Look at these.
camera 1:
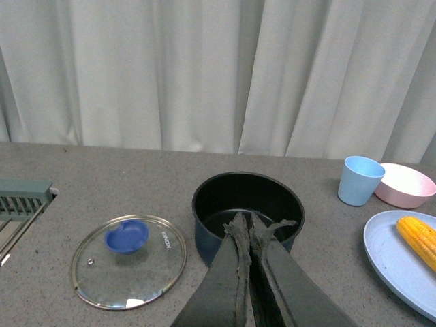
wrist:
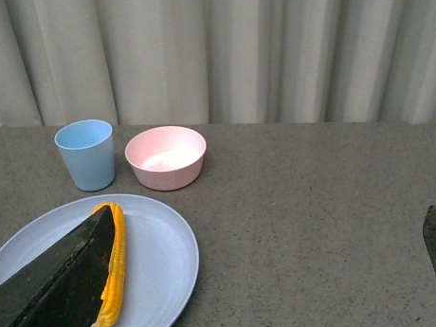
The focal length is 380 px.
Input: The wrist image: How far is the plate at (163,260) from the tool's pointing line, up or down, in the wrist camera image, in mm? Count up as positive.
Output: -267
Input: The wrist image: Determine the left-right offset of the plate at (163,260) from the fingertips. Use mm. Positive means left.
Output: +83
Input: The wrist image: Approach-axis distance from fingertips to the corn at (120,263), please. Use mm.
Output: 194
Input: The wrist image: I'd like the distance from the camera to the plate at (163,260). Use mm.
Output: 422
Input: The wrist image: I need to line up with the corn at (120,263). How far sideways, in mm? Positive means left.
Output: +124
